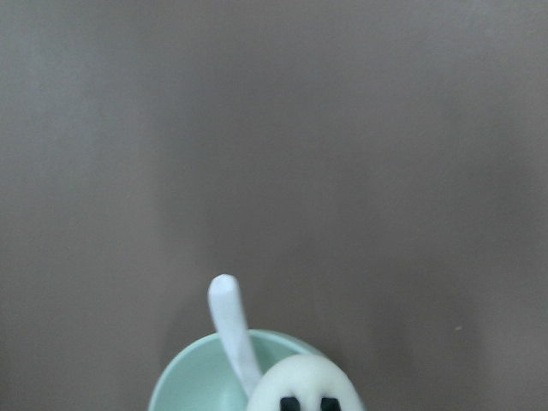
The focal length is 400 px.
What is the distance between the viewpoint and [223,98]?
0.293 m

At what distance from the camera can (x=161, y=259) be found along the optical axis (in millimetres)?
301

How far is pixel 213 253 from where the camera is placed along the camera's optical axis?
0.287m

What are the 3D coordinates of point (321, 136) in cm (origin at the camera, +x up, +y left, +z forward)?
(4.6, -3.1, 26.7)

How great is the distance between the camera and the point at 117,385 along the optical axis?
0.305m

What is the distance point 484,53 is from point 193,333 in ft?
0.872

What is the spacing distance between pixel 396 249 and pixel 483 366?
8.1cm

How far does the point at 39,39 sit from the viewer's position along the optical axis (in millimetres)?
360

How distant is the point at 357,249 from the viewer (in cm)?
25.4

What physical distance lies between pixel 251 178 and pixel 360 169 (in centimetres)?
7.7

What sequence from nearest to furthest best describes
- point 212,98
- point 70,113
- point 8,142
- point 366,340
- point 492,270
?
point 492,270 < point 366,340 < point 212,98 < point 70,113 < point 8,142

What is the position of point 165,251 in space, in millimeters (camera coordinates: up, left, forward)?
(-36, 83, 300)

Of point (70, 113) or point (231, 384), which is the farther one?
point (70, 113)

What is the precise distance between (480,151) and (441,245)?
0.060 m

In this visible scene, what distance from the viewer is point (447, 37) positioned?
245 mm

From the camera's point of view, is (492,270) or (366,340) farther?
(366,340)

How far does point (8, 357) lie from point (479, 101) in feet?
1.381

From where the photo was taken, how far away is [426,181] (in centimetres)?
24.3

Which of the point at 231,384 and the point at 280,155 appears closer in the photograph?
the point at 231,384

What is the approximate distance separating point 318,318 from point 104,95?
9.78 inches

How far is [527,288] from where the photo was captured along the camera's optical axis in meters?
0.222

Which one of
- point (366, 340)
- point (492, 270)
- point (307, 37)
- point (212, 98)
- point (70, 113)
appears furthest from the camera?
point (70, 113)

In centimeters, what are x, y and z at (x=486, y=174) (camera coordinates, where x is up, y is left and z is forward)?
(1.8, -12.4, 23.2)
